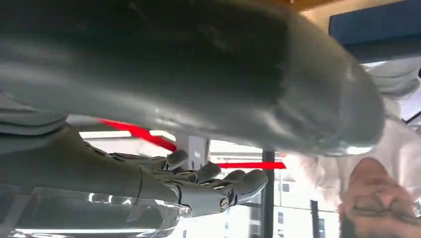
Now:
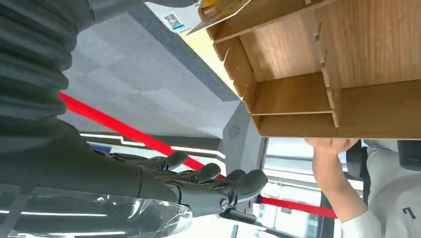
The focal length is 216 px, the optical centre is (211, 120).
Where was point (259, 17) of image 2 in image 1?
out of view
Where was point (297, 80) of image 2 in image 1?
out of view
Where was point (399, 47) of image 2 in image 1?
out of view
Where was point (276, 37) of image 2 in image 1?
out of view
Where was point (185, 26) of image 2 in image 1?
out of view
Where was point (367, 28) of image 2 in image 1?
out of view
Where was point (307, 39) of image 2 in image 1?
out of view
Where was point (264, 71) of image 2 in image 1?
out of view
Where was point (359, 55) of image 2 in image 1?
out of view
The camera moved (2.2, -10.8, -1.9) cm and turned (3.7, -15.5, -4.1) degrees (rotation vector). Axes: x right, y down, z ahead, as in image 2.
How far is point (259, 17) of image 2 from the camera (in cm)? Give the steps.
Same point in image 1: out of view, so can't triangulate
Depth ≈ 20.1 cm
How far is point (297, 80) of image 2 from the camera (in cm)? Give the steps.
Same point in image 1: out of view, so can't triangulate
Depth ≈ 26.2 cm
